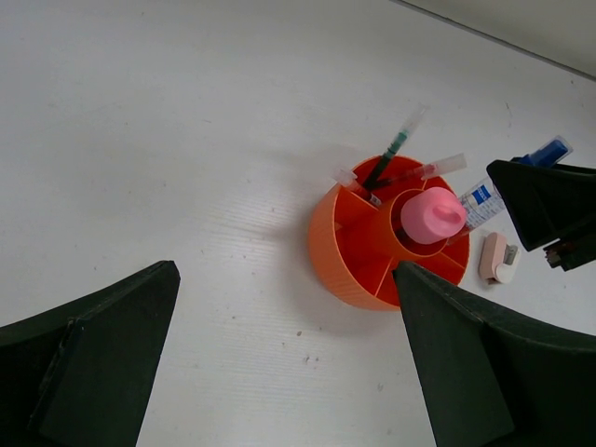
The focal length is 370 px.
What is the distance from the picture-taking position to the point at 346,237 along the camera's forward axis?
381 millimetres

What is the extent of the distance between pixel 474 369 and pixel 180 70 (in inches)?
16.72

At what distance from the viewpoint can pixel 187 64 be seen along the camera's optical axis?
412mm

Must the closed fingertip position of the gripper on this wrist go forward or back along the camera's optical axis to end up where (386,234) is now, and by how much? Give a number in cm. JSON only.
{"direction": "forward", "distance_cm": 16.4}

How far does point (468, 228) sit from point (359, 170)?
112 millimetres

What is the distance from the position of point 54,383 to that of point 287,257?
32.1cm

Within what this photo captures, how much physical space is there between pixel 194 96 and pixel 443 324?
385mm

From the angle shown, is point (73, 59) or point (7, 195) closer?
point (7, 195)

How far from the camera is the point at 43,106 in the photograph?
1.161 feet

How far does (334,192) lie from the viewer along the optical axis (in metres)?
0.329

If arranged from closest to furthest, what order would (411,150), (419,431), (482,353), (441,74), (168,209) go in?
(482,353) < (168,209) < (419,431) < (411,150) < (441,74)

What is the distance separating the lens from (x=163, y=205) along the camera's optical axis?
368 millimetres

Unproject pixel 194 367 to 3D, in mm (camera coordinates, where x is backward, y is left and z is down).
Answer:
(-342, 101, 131)

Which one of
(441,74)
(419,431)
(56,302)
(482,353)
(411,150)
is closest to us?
(482,353)

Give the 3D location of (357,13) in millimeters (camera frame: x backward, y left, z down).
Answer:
(-511, -80, -304)

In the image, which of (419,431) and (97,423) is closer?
(97,423)

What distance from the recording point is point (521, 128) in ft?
1.837

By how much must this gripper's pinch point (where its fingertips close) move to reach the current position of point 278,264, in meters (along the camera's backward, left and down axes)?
(-0.241, 0.017, 0.022)

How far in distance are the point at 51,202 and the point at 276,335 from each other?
0.818ft

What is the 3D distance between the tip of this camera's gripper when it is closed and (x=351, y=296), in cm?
20.5

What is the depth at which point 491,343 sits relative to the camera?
7.7 cm

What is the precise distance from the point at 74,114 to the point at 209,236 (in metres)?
0.181

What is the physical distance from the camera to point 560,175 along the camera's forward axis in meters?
0.257

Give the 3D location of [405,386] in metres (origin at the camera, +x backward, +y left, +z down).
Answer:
(-0.403, -0.117, 0.176)

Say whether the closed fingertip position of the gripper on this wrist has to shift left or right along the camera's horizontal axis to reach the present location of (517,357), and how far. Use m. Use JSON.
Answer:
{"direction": "right", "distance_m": 0.047}

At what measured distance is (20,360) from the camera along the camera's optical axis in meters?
0.067

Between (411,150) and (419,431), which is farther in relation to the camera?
(411,150)
